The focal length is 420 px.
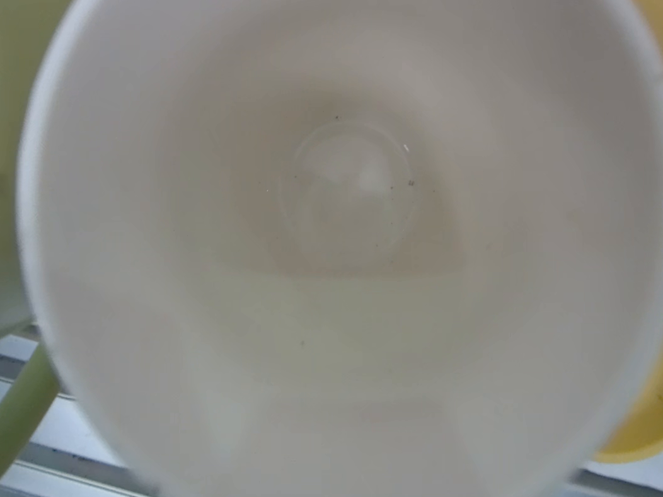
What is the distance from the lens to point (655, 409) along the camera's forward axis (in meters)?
0.154

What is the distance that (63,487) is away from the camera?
0.188 metres

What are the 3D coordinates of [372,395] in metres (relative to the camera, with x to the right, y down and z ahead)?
(0.008, 0.026, 0.085)

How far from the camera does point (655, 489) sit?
0.556ft

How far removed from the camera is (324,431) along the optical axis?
0.252ft

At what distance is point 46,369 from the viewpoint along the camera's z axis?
0.125 m

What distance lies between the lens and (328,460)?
0.234ft

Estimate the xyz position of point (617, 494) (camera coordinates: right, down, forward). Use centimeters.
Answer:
(10.9, 8.6, 17.1)

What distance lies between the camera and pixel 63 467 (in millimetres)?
188

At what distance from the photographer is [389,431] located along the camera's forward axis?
0.249 ft

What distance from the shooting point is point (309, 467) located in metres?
0.069

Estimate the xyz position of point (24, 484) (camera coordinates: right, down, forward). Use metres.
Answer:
(-0.123, 0.087, 0.189)
